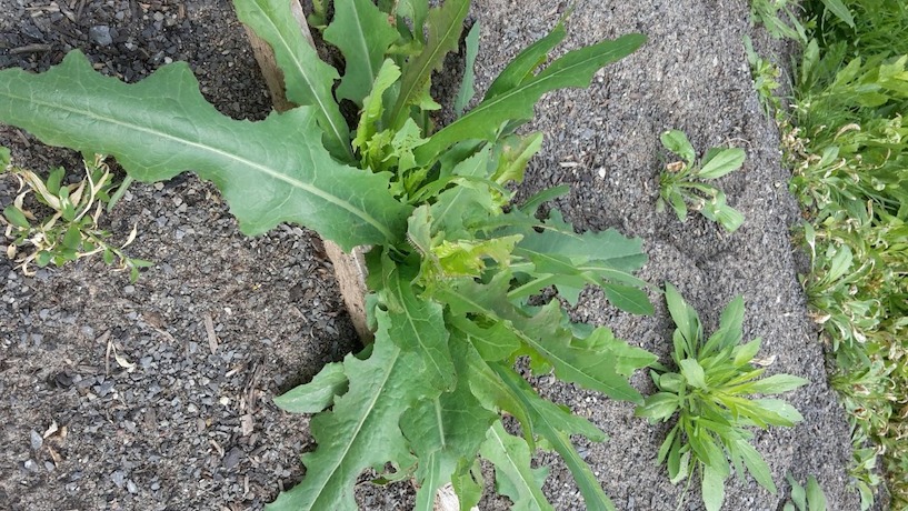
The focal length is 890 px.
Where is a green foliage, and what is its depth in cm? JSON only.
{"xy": [694, 181], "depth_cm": 89.0}
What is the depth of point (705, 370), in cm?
87.2
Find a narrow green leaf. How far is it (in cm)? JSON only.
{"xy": [530, 93], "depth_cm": 64.3}
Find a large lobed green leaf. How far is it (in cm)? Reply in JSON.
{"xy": [548, 337], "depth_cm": 64.3}
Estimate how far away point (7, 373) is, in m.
0.599
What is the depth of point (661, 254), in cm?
86.4
